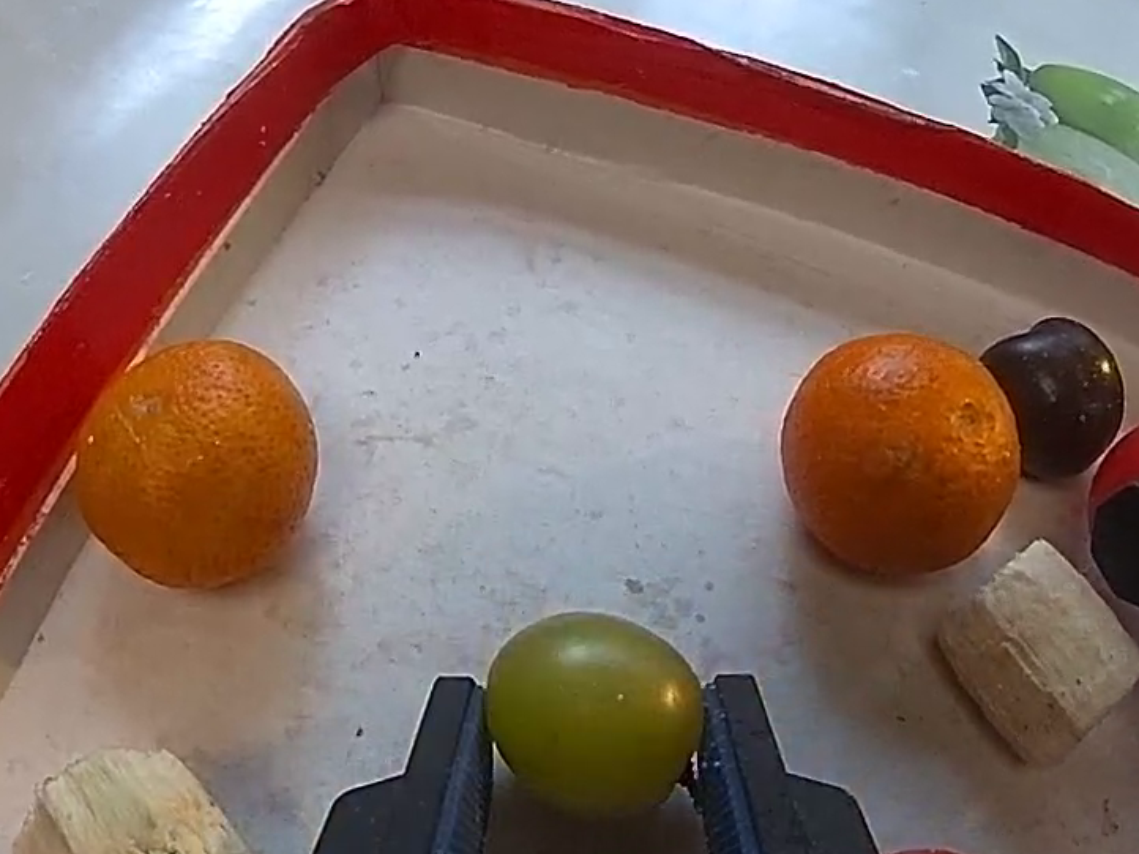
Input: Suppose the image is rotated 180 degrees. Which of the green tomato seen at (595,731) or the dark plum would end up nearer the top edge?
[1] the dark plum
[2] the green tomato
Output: 2
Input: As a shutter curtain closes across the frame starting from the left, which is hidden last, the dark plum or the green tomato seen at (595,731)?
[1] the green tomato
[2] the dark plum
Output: 2
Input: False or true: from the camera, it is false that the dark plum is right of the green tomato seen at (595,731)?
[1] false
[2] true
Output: 1
